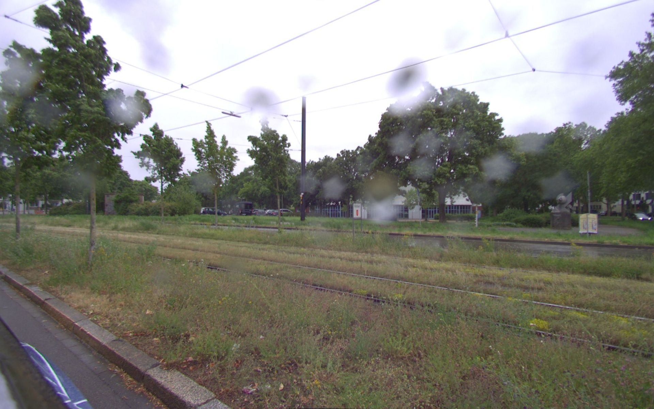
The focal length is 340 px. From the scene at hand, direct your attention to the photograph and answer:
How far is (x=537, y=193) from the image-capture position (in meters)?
45.4

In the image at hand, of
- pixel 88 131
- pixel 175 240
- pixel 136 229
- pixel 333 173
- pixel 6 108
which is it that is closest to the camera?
pixel 88 131

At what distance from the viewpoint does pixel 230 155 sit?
20.9 metres

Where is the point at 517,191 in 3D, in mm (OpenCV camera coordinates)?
(29218, -1688, 50625)

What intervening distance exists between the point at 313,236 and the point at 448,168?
1631 centimetres

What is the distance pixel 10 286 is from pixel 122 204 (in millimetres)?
45392

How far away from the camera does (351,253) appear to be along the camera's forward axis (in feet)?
35.9

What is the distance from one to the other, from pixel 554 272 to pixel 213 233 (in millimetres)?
15162

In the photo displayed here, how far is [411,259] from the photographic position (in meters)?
9.54

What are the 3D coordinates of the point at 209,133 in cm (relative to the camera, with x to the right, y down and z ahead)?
(-685, -418, 2078)

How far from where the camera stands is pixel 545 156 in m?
46.9

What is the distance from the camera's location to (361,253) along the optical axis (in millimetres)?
11070

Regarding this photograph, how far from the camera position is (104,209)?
2018 inches

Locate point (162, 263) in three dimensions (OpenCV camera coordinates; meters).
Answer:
(-3.90, 1.43, 8.34)

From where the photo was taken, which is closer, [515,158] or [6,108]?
[6,108]

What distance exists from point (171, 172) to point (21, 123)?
456 inches

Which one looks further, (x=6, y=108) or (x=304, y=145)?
(x=304, y=145)

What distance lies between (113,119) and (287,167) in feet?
36.0

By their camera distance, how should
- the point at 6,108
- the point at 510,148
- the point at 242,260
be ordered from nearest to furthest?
the point at 242,260 < the point at 6,108 < the point at 510,148

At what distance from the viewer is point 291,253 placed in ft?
37.6

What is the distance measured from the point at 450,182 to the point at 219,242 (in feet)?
79.6

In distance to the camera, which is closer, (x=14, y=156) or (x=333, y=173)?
(x=14, y=156)

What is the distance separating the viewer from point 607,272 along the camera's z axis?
7636 mm
